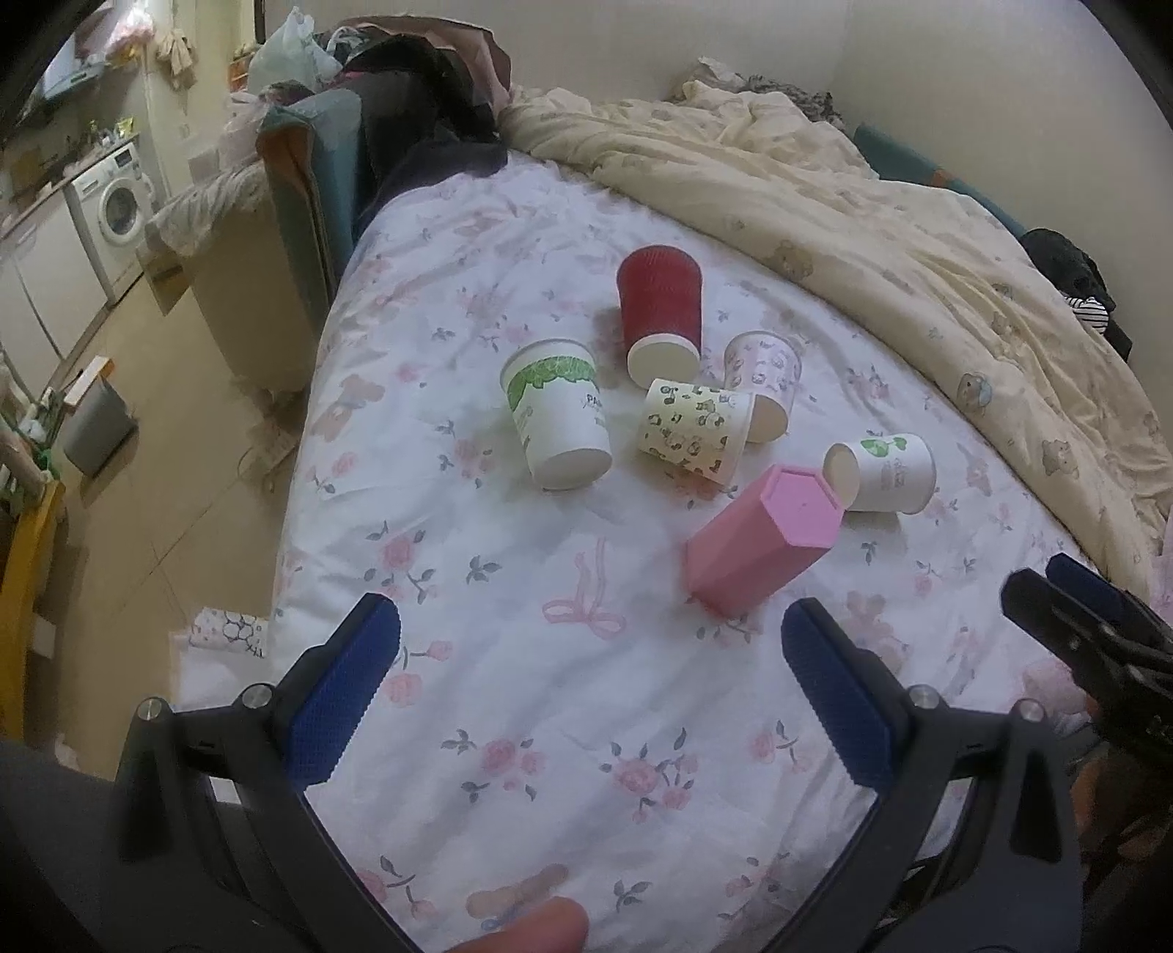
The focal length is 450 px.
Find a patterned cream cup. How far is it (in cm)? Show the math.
Location: (693, 429)
Edge pixels: (642, 420), (746, 443)
Size in the image = √((746 - 642)² + (443 - 420)²) = 107 px
Physical size ≈ 7.1 cm
Distance from the camera = focal length × physical size / size in the image = 450 × 7.1 / 107 = 29.9 cm
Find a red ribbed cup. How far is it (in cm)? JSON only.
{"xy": [659, 308], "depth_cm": 36.0}
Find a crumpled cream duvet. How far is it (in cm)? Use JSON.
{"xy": [916, 220], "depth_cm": 64.1}
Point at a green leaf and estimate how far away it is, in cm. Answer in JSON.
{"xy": [883, 468], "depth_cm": 29.0}
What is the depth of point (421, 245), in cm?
45.1
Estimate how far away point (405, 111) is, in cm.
57.6
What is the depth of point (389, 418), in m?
0.305
